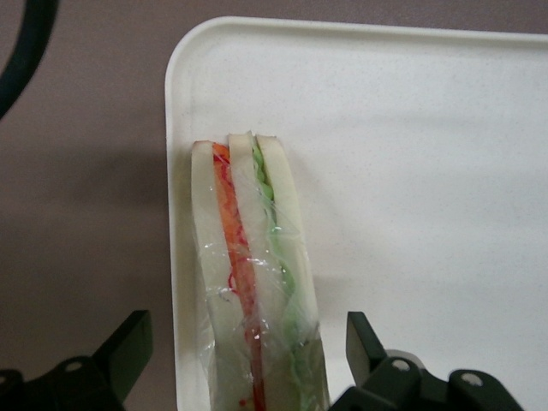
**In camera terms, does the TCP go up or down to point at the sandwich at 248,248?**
up

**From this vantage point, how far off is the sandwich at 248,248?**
5.5 in

